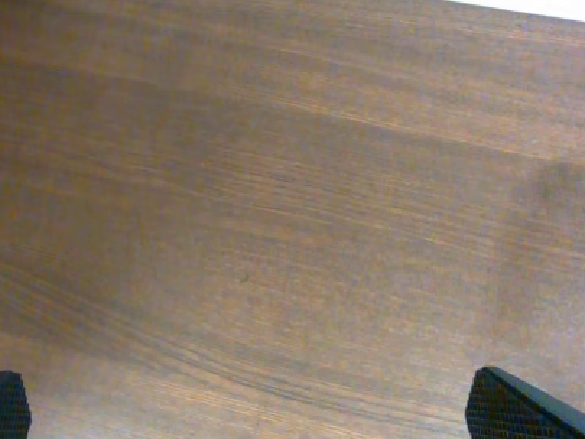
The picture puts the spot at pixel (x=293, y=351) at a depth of 42.2 centimetres.
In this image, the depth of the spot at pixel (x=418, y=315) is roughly 43.0 centimetres.
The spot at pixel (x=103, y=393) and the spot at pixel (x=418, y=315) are 29.5 centimetres apart.
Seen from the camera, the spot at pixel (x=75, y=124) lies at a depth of 46.7 centimetres.
